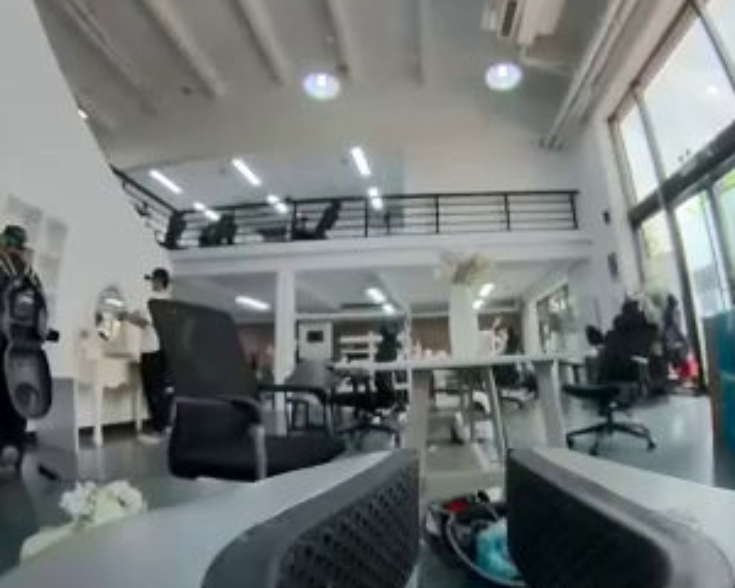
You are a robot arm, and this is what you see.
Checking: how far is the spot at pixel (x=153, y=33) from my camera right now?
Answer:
Somewhere near 486.6 centimeters.
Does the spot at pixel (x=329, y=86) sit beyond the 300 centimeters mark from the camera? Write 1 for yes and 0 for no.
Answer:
1
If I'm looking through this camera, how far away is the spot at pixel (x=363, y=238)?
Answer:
About 577.5 centimeters.
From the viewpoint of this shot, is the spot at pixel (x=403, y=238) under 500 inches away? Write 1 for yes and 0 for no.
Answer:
1
